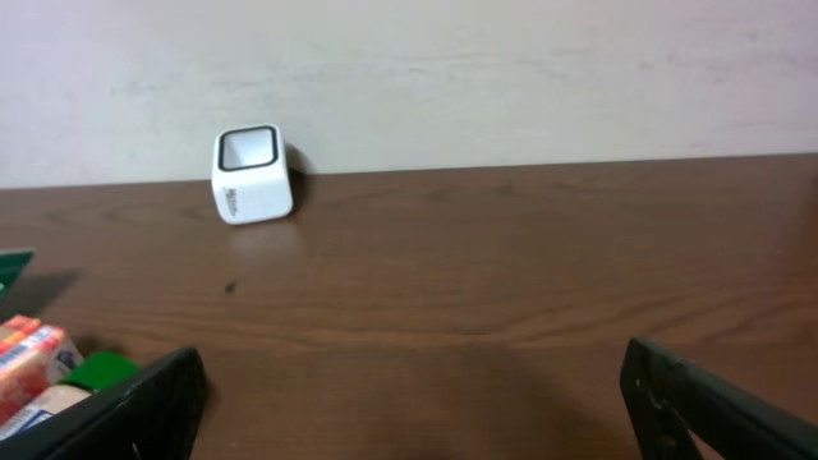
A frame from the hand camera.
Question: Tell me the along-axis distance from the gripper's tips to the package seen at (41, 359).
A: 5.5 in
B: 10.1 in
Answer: A

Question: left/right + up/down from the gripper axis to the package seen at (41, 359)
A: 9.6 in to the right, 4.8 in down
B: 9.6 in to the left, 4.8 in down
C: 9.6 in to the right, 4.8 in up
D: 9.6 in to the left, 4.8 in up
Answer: B

